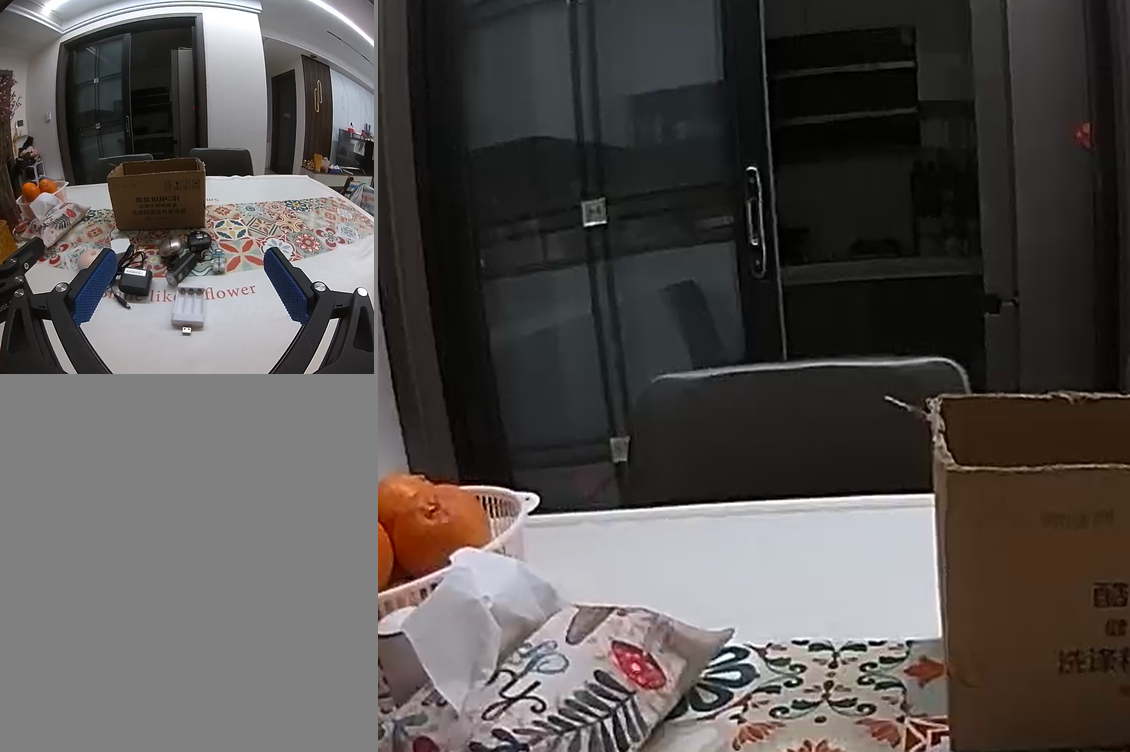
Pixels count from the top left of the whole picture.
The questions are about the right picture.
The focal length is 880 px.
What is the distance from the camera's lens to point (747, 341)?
1.757 metres

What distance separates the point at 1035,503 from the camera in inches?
13.72

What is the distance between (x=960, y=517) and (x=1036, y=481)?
0.115ft

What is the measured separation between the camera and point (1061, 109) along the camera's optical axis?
5.453 ft

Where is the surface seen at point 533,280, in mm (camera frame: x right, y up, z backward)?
(-466, 218, -1834)

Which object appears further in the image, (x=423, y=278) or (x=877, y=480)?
(x=423, y=278)

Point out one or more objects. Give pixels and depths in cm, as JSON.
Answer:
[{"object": "floral tissue pouch", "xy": [533, 732], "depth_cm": 36.6}]

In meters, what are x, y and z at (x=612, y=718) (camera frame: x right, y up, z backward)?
(-0.073, -0.162, -0.404)

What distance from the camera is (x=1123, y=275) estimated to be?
154.5 centimetres

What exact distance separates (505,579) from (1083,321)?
1531mm

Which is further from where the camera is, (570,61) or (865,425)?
(570,61)

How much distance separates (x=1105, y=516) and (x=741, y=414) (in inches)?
23.44

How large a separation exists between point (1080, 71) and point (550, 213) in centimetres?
109.4

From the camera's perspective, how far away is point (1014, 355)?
1787 mm

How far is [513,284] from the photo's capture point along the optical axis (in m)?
1.845

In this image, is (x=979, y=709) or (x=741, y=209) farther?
(x=741, y=209)

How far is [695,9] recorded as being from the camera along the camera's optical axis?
167.0 cm

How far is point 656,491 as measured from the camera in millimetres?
917
